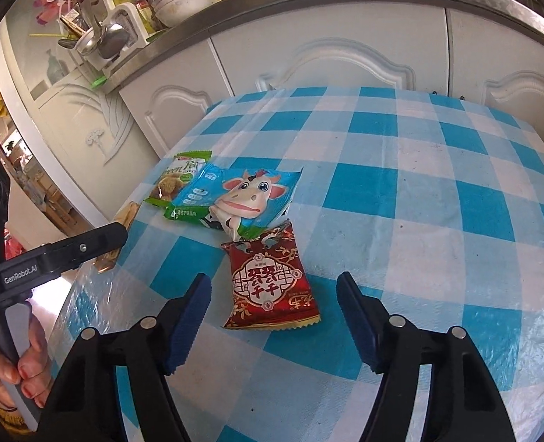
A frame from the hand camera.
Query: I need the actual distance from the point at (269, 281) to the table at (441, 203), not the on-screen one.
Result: 0.141 metres
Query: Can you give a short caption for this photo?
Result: Small snack packets lie on a checked tablecloth in a kitchen, in front of a black robot gripper.
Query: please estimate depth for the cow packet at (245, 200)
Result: 0.165 metres
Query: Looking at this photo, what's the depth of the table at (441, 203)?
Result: 0.140 metres
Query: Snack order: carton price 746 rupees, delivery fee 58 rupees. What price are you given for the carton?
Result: 746 rupees
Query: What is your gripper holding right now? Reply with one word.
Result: Nothing
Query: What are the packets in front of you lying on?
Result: The packets are lying on a blue and white checked tablecloth.
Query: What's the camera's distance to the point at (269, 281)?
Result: 0.125 metres
